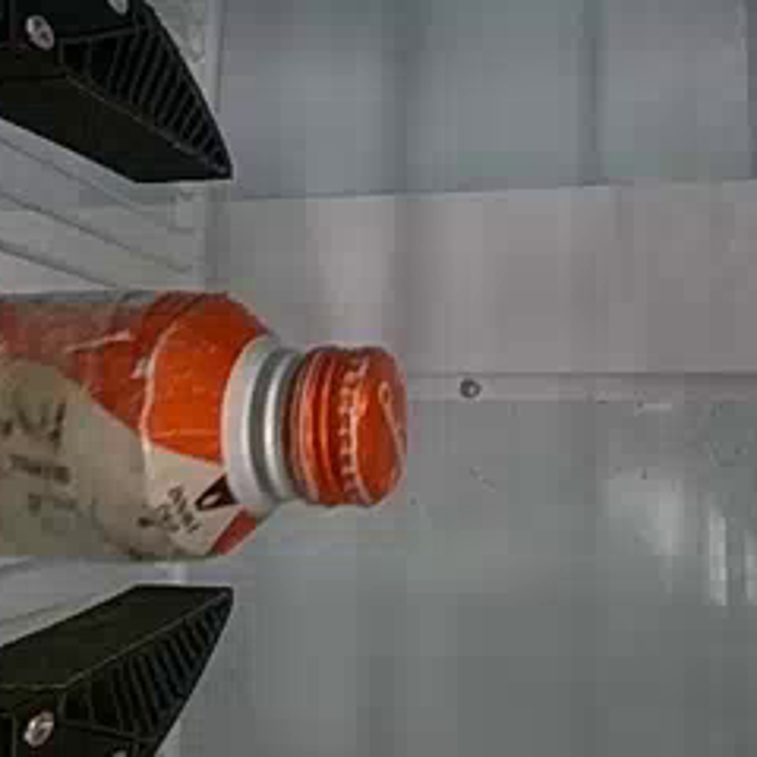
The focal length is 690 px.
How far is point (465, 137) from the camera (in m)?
0.335
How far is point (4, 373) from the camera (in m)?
0.144
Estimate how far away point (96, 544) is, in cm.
14.7
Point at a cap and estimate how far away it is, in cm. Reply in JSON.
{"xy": [351, 427], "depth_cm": 14.5}
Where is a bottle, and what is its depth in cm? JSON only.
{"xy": [86, 427], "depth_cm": 13.8}
